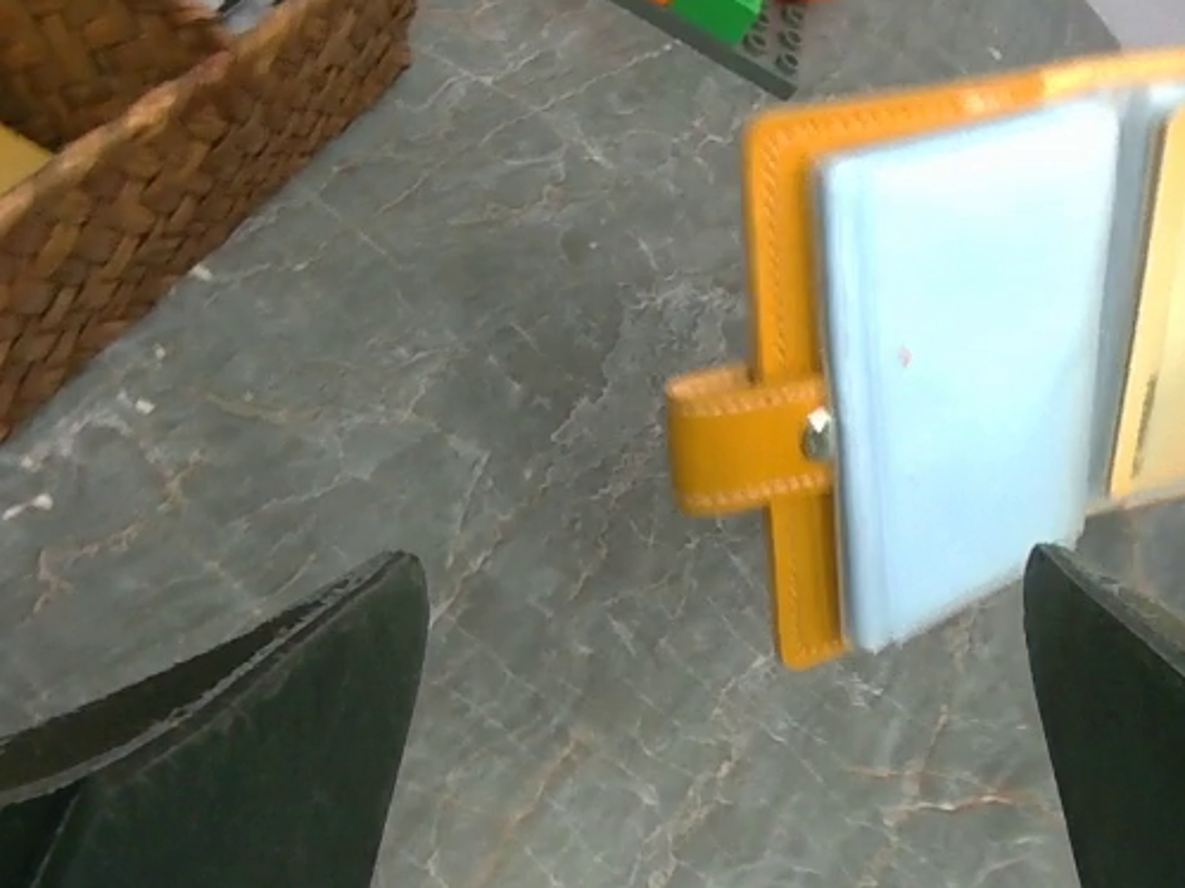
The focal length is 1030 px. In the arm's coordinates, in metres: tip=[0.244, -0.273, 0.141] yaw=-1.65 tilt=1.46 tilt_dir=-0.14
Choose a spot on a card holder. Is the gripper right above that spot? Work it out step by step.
Card holder: pixel (908, 490)
Spot straight below the gripper: (465, 781)
Error right in the image ≈ 0.041 m
Error up in the image ≈ 0.028 m
Image right, in the arm's axes = (cos(yaw), sin(yaw)) = (cos(-1.65), sin(-1.65)) = (-0.079, -0.997)
Image up, in the arm's axes = (-sin(yaw), cos(yaw)) = (0.997, -0.079)
Move = error right × image right + error up × image up = 0.041 × (-0.079, -0.997) + 0.028 × (0.997, -0.079) = (0.025, -0.043) m
Goal = tip + move = (0.244, -0.273) + (0.025, -0.043) = (0.269, -0.316) m
Distance to move = √(0.025² + (-0.043)²) = 0.050 m
Lined up (within 0.02 m)? 0.050 ≥ 0.02, so no
